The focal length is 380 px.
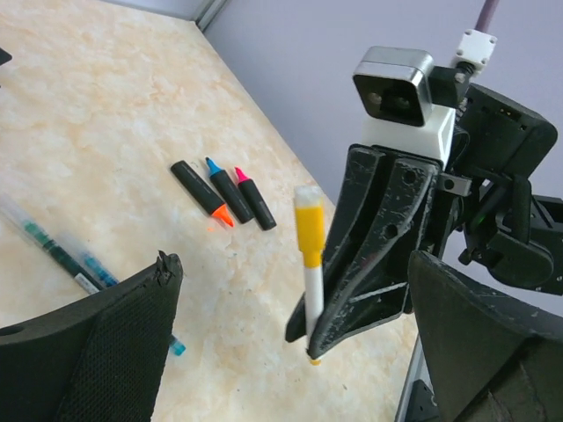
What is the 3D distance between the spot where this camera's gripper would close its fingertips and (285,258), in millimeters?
366

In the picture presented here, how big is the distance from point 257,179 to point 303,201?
406 mm

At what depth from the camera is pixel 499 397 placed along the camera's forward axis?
0.079 m

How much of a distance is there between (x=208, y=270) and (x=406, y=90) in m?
0.280

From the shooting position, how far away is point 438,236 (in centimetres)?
23.6

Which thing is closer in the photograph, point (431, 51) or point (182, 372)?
point (182, 372)

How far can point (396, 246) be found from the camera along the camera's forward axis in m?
0.232

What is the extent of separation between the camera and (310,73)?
0.718m

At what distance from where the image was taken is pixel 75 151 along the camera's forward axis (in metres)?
0.378

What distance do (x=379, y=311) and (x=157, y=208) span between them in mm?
266

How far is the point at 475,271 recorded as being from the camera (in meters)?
0.681

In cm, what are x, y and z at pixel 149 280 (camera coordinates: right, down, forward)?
(-4.0, 2.1, 11.7)

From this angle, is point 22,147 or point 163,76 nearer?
point 22,147

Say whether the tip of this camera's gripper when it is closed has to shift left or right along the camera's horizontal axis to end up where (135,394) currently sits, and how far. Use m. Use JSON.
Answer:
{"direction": "left", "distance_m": 0.047}

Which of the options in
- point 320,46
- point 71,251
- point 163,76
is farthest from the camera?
point 320,46

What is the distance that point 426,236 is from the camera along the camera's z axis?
24.0 centimetres

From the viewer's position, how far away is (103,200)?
14.52 inches

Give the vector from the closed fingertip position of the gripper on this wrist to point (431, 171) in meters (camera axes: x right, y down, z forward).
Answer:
(0.078, -0.041, 0.061)

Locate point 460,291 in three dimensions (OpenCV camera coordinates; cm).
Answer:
(4.7, 2.1, 9.8)

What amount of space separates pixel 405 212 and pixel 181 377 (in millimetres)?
235

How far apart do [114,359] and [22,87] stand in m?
0.387

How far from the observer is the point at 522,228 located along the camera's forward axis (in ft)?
0.869

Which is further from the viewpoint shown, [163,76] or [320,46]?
[320,46]

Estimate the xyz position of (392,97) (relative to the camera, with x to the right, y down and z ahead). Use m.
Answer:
(0.066, -0.067, 0.221)

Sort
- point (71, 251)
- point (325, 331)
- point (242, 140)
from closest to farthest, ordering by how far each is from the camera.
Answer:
point (325, 331), point (71, 251), point (242, 140)

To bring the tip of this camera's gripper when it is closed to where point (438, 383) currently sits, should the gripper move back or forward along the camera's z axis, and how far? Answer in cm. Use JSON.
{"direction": "back", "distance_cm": 3.5}

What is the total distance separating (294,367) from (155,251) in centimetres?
19.4
